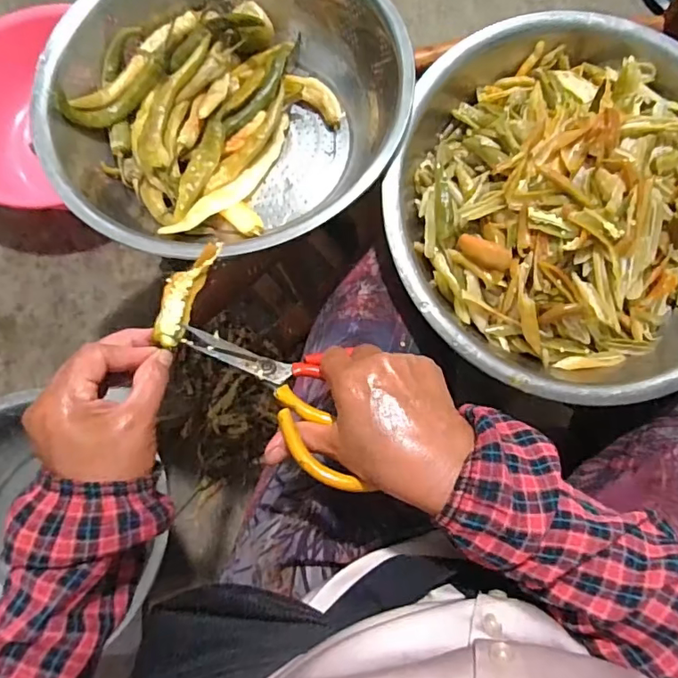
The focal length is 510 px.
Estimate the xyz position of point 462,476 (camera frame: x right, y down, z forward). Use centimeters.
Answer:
(7.3, 7.9, 29.6)

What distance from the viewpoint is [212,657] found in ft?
1.157

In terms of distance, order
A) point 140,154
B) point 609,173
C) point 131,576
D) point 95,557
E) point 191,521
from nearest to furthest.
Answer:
point 95,557 → point 131,576 → point 609,173 → point 140,154 → point 191,521

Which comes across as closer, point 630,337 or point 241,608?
point 241,608

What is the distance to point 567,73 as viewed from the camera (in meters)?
0.467

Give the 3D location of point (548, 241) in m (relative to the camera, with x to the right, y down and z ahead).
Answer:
(0.184, -0.086, 0.431)

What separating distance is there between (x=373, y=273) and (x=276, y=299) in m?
0.425

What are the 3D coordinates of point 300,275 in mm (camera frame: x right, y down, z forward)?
(-62, -110, 886)

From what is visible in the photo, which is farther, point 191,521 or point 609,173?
point 191,521

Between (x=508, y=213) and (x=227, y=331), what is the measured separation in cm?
57.5

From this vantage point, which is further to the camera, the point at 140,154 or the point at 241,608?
the point at 140,154

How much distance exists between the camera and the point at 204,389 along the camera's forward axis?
0.862 meters

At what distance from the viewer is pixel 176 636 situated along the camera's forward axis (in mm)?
383

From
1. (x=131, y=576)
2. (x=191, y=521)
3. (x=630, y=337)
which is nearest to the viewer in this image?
(x=131, y=576)

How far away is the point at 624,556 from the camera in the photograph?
0.956 ft

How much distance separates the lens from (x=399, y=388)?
1.062ft

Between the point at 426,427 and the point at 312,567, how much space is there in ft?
0.537

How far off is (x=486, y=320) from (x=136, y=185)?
372mm

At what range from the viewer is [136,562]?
0.373 meters

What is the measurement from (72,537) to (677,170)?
549 millimetres

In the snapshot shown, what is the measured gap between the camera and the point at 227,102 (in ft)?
1.768

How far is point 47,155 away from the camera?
481mm

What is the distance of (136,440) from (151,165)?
0.980ft
